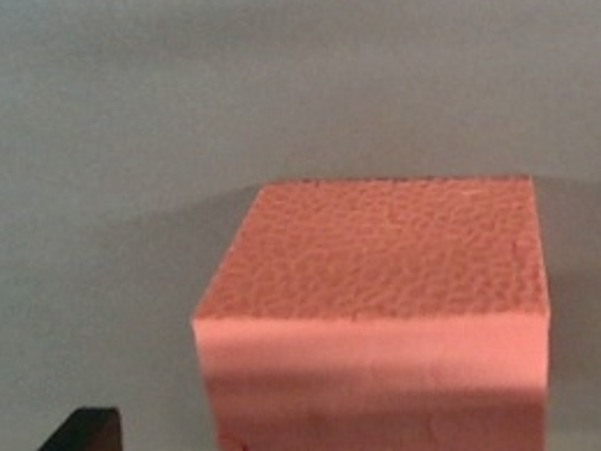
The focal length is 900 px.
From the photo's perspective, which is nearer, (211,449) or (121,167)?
(121,167)

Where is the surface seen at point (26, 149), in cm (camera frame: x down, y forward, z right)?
(-1.7, 20.7, -5.9)

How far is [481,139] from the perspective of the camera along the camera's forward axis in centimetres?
18.8

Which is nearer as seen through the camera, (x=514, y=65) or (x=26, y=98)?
(x=514, y=65)

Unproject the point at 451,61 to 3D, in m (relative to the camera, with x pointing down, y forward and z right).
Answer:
(-0.034, 0.181, 0.031)

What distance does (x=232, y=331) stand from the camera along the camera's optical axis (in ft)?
0.496

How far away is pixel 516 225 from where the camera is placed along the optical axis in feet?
0.561

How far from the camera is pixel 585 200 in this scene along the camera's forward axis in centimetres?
18.9

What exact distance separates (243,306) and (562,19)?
84mm

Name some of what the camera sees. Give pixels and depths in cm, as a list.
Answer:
- orange block (382,396): 15.0 cm

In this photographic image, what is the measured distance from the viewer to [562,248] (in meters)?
0.195

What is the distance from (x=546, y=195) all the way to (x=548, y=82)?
0.026 m

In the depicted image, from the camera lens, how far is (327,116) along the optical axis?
0.192 metres

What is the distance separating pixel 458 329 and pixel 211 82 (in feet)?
0.263

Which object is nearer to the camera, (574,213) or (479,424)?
(479,424)

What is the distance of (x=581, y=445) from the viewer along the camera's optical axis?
21.6cm

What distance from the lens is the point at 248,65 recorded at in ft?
0.621

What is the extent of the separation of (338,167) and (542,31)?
5.3 cm
